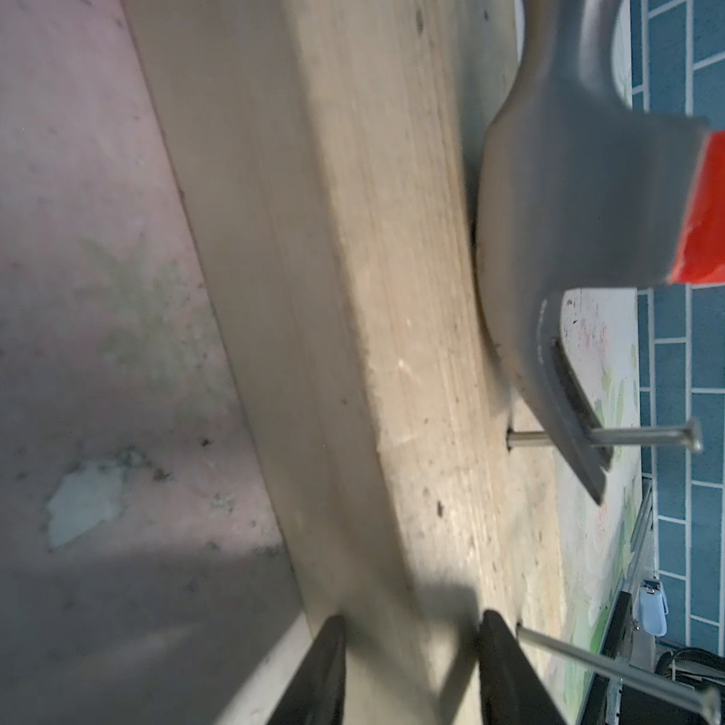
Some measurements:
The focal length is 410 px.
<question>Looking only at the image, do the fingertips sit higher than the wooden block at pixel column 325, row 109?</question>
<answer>No.</answer>
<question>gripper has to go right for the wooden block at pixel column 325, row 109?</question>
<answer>No.</answer>
